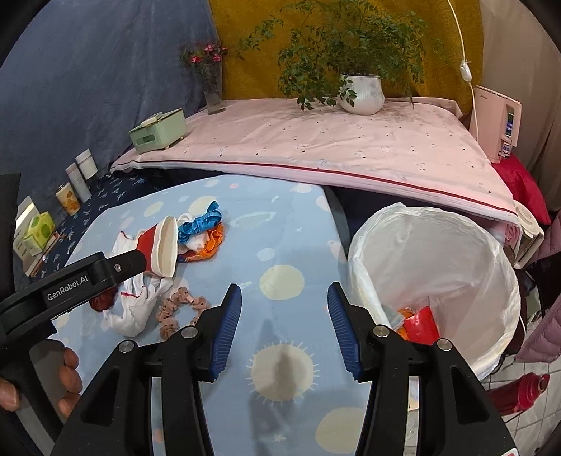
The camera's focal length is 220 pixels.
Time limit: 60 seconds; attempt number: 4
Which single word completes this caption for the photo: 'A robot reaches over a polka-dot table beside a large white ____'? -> Basin
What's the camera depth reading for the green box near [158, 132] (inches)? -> roughly 23.7 inches
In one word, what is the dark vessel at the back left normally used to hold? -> Flowers
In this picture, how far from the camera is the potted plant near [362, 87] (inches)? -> roughly 21.9 inches
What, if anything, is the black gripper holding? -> The gripper is not holding anything.
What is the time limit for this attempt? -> 60 seconds
